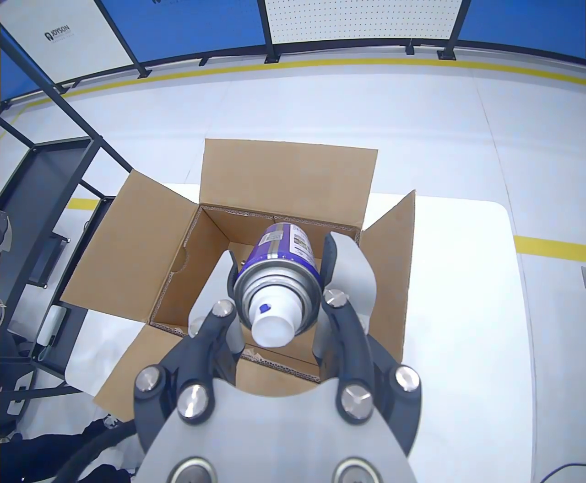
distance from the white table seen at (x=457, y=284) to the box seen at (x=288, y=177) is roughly 403 mm
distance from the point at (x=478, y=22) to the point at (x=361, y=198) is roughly 2421 mm
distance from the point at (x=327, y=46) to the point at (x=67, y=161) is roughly 2263 mm
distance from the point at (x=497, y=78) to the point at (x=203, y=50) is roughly 2696 mm
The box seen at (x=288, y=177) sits 368 mm from the camera.
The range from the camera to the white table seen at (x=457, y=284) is 435 mm.
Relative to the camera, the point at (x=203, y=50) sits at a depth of 2126 mm.
